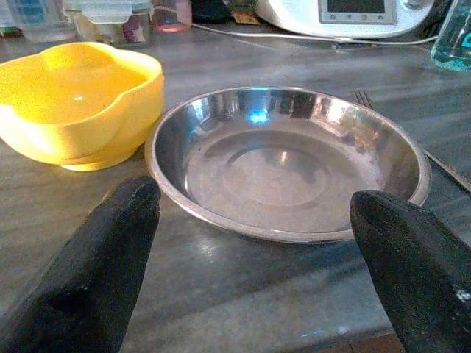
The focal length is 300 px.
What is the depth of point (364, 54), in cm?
44.3
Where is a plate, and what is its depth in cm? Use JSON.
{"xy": [287, 165], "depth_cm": 20.2}
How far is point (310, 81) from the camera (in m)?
0.34
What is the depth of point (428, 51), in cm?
46.2
